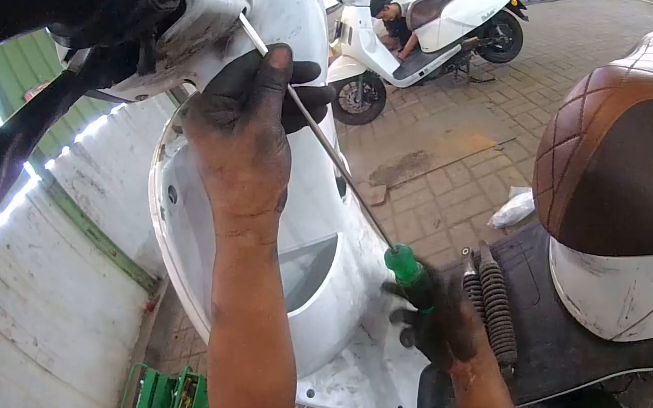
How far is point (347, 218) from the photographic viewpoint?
1.248 feet

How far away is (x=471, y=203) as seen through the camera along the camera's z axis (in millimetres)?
1239

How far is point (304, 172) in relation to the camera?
322 mm

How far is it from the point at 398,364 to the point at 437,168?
4.198 feet

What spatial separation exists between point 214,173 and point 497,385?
377 millimetres

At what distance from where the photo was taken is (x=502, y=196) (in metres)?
1.167

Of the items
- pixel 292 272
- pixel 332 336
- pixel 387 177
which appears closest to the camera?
pixel 332 336

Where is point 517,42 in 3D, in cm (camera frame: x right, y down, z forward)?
(158.2, -148.5, 203.7)

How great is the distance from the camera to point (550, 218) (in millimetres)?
327

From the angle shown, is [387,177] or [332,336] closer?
[332,336]

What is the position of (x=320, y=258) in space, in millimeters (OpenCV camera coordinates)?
(-9, 72, 411)

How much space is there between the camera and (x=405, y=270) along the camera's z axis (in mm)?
303

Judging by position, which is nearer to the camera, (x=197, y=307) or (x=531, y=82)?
(x=197, y=307)

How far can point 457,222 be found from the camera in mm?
1219

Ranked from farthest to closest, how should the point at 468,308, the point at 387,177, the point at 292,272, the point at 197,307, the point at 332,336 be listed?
the point at 387,177 > the point at 292,272 > the point at 332,336 > the point at 468,308 > the point at 197,307

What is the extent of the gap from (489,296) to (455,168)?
1.054 meters

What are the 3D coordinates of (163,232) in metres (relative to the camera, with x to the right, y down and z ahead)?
(-0.130, 0.019, 0.219)

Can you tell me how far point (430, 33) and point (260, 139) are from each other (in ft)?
7.529

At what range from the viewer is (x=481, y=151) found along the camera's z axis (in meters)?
1.494

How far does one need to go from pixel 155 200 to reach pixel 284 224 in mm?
156

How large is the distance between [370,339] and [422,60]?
2.181 meters

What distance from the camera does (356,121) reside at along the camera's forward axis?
97.98 inches

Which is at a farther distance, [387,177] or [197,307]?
[387,177]
